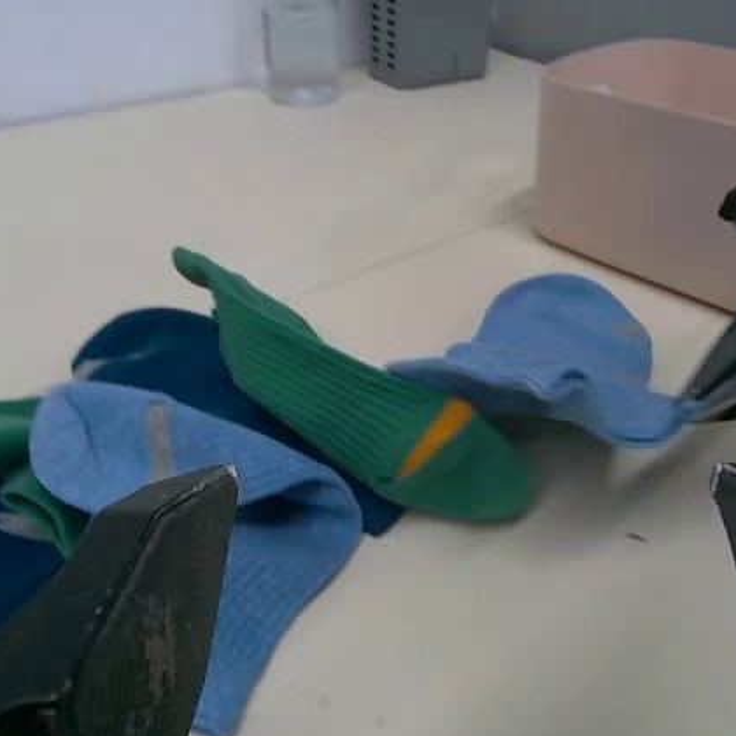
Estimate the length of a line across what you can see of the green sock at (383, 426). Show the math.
Physical size: about 13.5 cm
Opposite edges: (222, 336), (526, 506)
Apparent size = sqrt((526 - 222)^2 + (506 - 336)^2) = 348 px
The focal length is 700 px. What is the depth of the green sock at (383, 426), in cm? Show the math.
Distance from the camera = focal length * physical size / apparent size = 700 * 13.5 / 348 = 27.2 cm
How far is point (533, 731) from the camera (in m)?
0.20
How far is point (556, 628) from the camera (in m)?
0.22
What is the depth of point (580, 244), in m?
0.42
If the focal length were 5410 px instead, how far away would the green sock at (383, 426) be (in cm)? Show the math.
Distance from the camera = focal length * physical size / apparent size = 5410 * 13.5 / 348 = 209.9 cm
